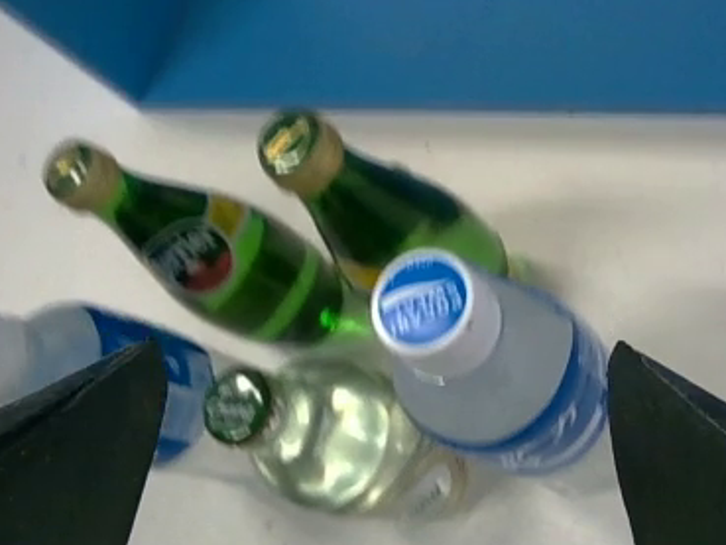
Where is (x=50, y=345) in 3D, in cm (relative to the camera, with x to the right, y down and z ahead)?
(-11.6, 2.7, 29.4)

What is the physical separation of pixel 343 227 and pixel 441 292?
0.11 m

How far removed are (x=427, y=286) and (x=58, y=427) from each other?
4.30 inches

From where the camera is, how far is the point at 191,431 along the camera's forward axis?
33.3cm

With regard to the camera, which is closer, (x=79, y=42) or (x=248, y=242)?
(x=248, y=242)

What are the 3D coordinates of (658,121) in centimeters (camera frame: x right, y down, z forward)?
(15.7, -8.1, 40.0)

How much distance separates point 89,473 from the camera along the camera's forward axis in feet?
0.39

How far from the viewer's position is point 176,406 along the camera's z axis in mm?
322

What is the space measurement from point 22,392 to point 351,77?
29.4cm

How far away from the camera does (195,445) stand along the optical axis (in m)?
0.34

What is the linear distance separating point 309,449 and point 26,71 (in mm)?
545

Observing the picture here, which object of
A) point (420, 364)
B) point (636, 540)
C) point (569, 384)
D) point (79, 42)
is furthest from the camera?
point (79, 42)

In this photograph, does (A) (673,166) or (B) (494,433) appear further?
(A) (673,166)

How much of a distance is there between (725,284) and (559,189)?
3.95 inches

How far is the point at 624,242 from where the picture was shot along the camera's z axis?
38.7 centimetres

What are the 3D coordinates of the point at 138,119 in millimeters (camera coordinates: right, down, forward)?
(-170, -117, 596)

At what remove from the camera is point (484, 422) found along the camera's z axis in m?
0.22

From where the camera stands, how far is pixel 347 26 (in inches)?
20.20

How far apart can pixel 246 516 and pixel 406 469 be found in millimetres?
164

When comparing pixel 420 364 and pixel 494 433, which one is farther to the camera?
pixel 494 433

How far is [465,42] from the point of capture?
1.523 ft

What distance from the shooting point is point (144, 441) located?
0.14 metres

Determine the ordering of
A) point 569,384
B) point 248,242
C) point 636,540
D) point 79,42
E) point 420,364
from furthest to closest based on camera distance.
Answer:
point 79,42 > point 248,242 > point 569,384 > point 420,364 > point 636,540
